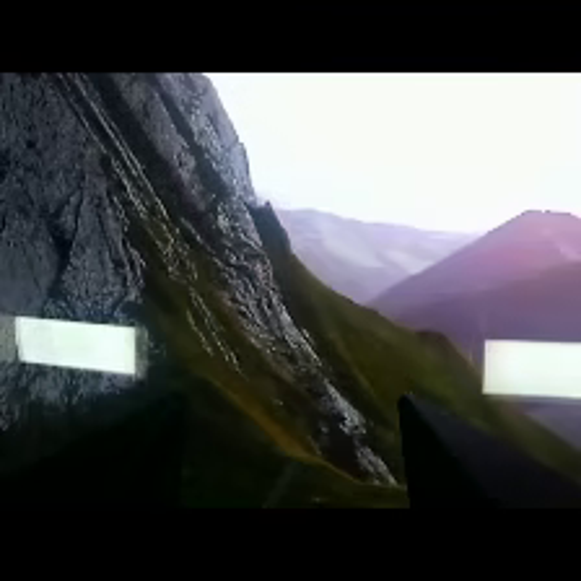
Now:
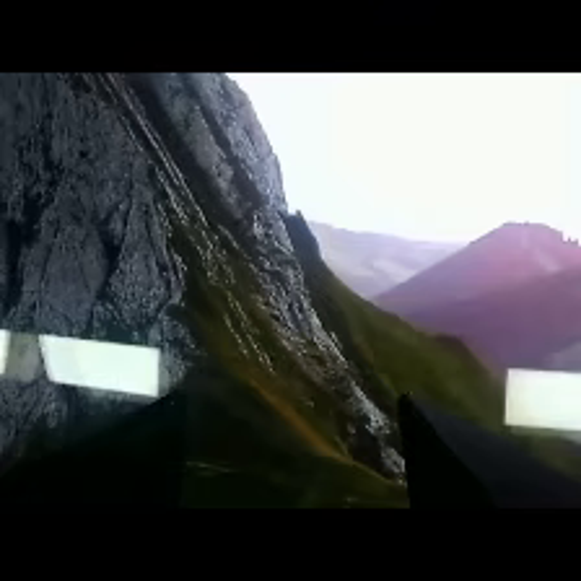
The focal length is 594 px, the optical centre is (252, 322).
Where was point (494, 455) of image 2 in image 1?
on the gripper
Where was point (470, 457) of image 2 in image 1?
on the gripper
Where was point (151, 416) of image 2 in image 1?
on the gripper
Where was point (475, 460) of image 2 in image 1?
on the gripper
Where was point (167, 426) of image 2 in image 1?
on the gripper
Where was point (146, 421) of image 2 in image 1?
on the gripper
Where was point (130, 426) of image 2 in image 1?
on the gripper
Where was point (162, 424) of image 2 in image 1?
on the gripper
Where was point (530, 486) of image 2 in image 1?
on the gripper
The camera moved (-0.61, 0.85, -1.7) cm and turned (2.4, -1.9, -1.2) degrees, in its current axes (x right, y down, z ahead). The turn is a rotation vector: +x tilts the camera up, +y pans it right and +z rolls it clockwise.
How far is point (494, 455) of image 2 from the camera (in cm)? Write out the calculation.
Same point in image 1: it moves with the camera, so can't triangulate
Depth by eye ≈ 12.0 cm
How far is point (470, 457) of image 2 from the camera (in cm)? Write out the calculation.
Same point in image 1: it moves with the camera, so can't triangulate
Depth by eye ≈ 12.0 cm
